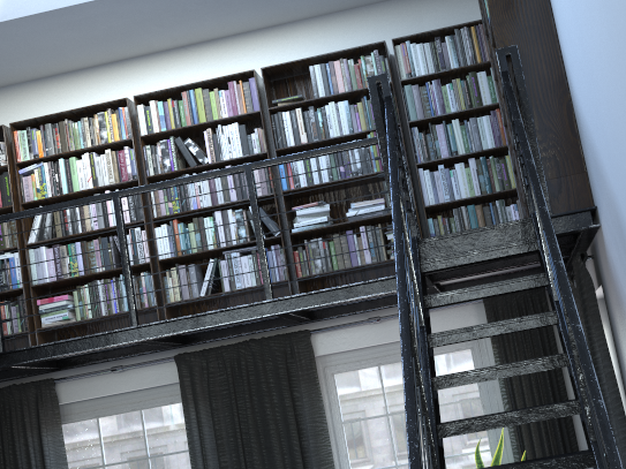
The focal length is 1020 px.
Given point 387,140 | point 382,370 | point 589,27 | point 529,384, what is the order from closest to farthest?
point 589,27, point 387,140, point 529,384, point 382,370

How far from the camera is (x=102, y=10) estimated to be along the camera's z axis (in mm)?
6522

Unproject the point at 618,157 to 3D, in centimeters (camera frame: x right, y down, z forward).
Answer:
(109, -27, 357)

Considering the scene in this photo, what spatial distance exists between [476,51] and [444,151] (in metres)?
0.69

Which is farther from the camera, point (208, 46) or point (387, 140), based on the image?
point (208, 46)

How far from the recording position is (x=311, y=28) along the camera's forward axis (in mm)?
7157

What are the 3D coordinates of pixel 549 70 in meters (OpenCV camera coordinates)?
(1.12, -0.77, 4.77)

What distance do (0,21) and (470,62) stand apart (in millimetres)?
2970

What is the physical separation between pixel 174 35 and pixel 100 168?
1.05m

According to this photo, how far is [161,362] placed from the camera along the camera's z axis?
6.96 m

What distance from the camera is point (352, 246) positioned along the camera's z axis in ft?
21.7

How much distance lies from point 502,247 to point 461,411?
8.27ft

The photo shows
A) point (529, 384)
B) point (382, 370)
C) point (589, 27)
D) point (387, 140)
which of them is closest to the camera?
point (589, 27)

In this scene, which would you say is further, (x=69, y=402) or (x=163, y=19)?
(x=69, y=402)

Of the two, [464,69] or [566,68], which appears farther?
[464,69]

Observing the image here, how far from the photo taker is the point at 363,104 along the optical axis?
6.73 metres

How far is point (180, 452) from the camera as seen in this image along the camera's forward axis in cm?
706

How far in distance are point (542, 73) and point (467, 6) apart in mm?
2329

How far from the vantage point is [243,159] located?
6873mm

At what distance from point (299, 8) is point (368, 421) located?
283cm

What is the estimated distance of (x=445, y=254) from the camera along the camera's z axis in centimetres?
464

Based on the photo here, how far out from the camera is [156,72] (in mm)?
7344

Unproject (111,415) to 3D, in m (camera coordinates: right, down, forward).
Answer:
(-1.39, 1.26, 7.19)
